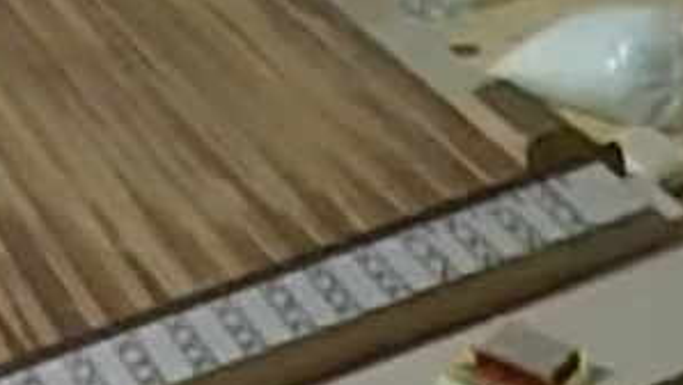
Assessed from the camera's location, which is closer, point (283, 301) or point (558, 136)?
point (283, 301)

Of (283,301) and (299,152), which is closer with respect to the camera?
(283,301)

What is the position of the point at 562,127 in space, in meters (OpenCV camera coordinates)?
(0.150, -0.044, 1.143)

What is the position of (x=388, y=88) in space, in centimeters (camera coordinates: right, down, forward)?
(3.3, -7.5, 120.0)

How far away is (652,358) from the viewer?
963mm

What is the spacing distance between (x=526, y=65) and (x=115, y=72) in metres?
0.310

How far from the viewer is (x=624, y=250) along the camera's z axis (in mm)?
1029

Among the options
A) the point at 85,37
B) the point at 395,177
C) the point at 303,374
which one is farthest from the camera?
the point at 85,37

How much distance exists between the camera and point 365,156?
112.8 centimetres

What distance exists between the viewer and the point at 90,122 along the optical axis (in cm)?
121.2

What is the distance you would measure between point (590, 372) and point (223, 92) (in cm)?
40.2

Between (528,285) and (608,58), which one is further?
(608,58)

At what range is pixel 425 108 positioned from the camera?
1170 mm

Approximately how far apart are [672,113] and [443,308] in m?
0.295

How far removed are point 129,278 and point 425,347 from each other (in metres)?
0.204

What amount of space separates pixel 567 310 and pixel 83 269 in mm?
305

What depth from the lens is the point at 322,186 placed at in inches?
43.46

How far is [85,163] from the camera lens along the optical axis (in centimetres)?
116.5

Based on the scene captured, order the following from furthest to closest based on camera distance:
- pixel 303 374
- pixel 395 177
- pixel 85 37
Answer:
pixel 85 37 > pixel 395 177 > pixel 303 374

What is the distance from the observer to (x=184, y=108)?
1.222 m

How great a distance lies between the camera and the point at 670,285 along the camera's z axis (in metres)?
1.011

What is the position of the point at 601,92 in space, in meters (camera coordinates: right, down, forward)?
(0.185, -0.071, 1.199)

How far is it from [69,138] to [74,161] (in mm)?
36
